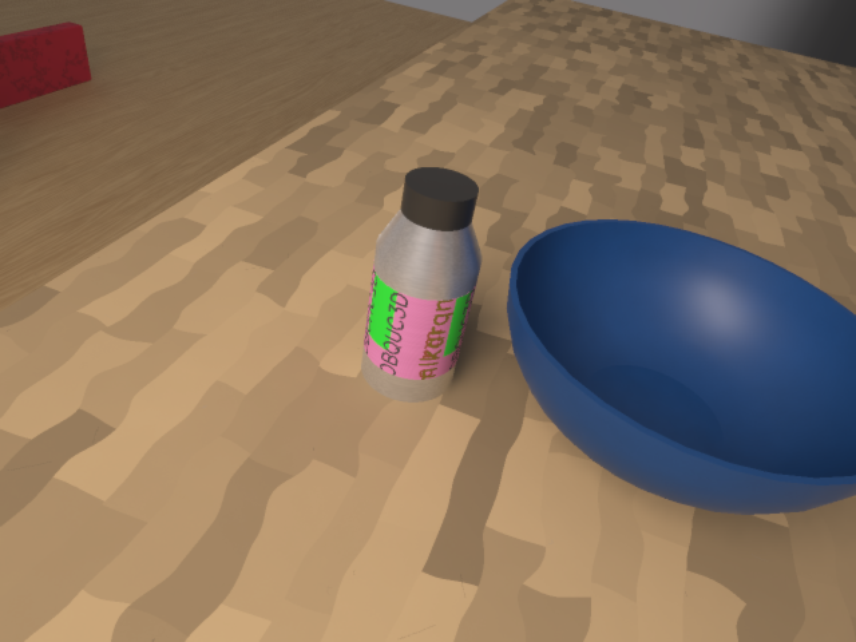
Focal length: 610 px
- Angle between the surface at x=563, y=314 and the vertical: 43°
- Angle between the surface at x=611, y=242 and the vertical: 12°
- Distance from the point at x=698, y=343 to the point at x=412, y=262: 184 mm
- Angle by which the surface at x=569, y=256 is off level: 70°
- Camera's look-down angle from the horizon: 37°
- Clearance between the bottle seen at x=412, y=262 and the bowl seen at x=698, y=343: 14 mm
